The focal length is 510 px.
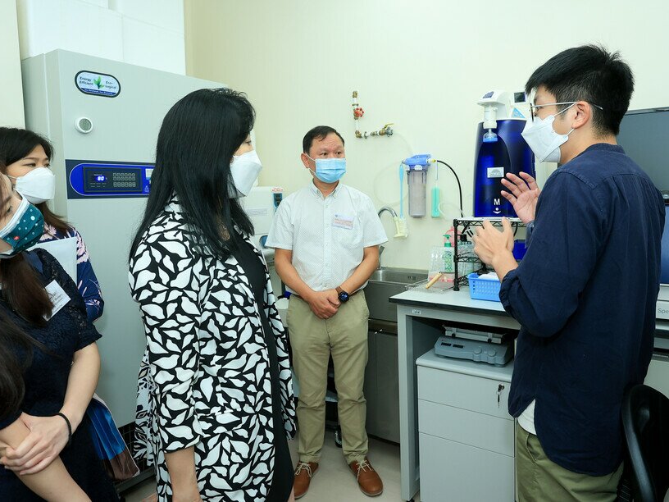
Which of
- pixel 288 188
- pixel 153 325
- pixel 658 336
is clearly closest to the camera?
pixel 153 325

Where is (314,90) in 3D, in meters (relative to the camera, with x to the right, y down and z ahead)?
(-0.13, -1.03, 3.26)

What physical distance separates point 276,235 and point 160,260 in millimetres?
1506

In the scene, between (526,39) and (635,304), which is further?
(526,39)

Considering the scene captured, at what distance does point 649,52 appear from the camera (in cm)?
218

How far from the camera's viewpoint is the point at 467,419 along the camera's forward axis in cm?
208

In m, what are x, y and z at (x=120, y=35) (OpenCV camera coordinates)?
(-1.03, -1.04, 2.47)

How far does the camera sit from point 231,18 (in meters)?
3.68

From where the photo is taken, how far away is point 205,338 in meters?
1.09

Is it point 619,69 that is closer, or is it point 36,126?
point 619,69

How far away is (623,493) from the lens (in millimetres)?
1148

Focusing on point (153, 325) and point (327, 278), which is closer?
point (153, 325)

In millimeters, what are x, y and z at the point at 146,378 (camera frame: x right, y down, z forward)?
(-471, 319, 1283)

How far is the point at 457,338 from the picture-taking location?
7.37 feet

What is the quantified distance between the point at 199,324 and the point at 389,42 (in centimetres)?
236

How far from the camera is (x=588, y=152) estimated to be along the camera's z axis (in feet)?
3.89

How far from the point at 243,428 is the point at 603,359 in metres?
0.83

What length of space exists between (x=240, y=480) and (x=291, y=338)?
1373 millimetres

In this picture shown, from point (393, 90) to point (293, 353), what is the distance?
1.58 metres

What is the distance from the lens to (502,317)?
1.94 m

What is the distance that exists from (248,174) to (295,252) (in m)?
1.27

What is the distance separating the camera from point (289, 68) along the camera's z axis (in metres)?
3.37

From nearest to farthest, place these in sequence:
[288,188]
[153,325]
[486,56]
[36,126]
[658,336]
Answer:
[153,325] → [658,336] → [36,126] → [486,56] → [288,188]
